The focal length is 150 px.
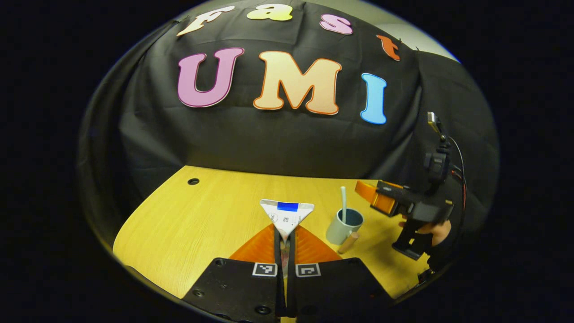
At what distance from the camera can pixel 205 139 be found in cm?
55.7

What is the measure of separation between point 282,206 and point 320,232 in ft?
1.05

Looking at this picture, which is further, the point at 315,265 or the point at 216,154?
the point at 216,154

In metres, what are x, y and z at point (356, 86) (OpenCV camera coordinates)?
(0.308, -0.390, 0.485)

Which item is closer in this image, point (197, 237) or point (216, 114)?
point (197, 237)

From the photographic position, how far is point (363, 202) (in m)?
0.53

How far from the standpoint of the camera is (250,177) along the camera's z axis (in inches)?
24.70

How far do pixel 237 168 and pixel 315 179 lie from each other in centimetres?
38.1

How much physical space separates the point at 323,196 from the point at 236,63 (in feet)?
2.33

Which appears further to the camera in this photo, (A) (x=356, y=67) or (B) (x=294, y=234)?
(A) (x=356, y=67)

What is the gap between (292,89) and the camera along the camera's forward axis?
491mm

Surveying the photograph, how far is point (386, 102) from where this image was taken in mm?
513

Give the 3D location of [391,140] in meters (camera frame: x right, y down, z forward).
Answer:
(0.573, -0.149, 0.617)

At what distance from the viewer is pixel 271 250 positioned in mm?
87

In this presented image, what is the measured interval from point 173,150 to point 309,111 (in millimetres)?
673

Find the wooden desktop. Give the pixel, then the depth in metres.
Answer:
(188, 224), 0.323 metres

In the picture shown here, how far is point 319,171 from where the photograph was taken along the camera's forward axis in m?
0.69

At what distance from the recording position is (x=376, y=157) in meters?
0.67
